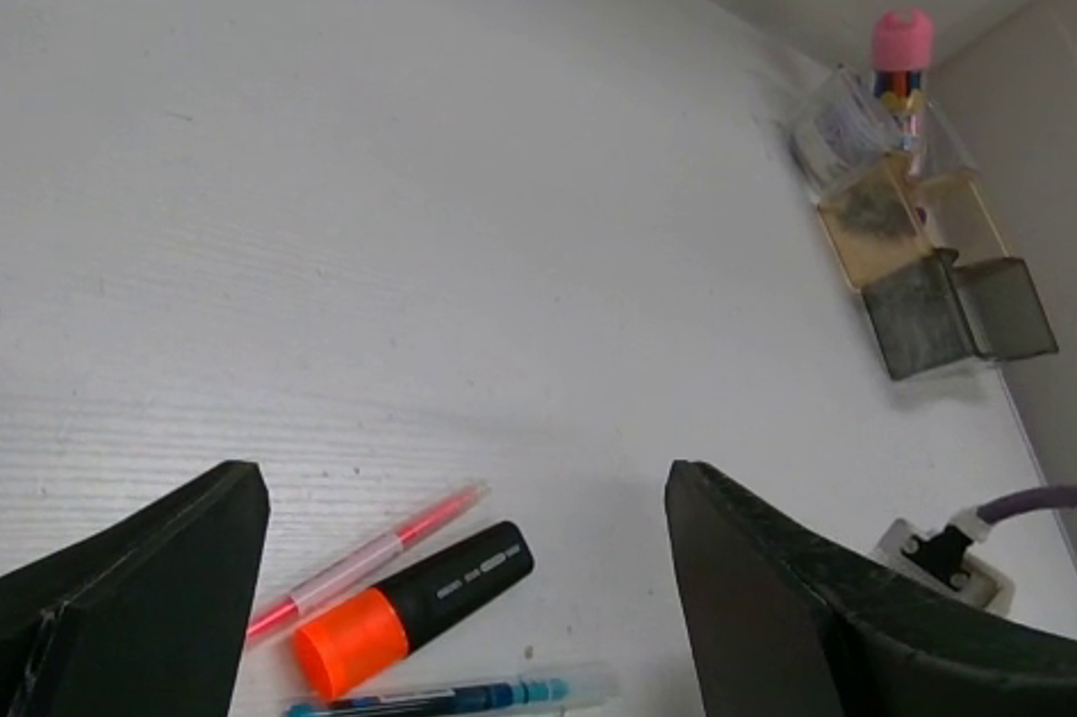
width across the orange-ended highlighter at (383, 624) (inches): 1
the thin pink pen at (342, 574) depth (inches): 12
